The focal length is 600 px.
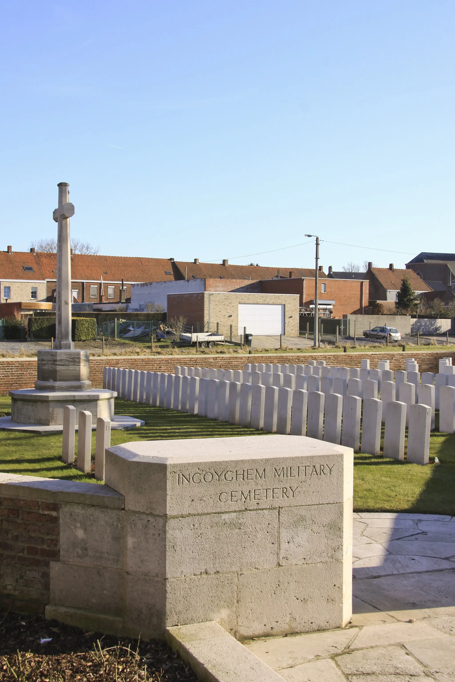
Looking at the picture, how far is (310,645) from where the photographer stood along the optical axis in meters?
3.27

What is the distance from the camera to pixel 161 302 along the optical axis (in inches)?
1890

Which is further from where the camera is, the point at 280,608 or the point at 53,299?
the point at 53,299

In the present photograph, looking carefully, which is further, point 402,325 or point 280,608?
point 402,325

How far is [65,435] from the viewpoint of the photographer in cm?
728

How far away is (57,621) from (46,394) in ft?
21.4

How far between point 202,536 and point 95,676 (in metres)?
0.83

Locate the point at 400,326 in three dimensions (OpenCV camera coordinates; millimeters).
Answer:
(14750, -1257, 51375)

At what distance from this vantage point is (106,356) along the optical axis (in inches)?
762

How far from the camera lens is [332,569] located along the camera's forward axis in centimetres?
351

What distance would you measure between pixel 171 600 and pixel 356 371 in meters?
11.7

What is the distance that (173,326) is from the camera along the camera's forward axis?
39.2 m

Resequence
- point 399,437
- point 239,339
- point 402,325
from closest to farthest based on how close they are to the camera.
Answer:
1. point 399,437
2. point 239,339
3. point 402,325

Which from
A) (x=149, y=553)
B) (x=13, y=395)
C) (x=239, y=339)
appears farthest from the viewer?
(x=239, y=339)

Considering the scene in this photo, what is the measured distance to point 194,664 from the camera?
2.90 metres

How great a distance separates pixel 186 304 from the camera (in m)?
43.6

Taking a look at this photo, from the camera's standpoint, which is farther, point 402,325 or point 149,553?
point 402,325

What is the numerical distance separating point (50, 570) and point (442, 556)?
2.95m

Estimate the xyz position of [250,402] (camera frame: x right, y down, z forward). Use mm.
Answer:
(412, 1104, 10820)

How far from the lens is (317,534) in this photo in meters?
3.47

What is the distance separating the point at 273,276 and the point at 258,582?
60209 mm

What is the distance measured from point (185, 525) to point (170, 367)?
48.6ft

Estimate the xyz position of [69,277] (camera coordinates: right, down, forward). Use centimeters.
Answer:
(-274, -110, 1045)
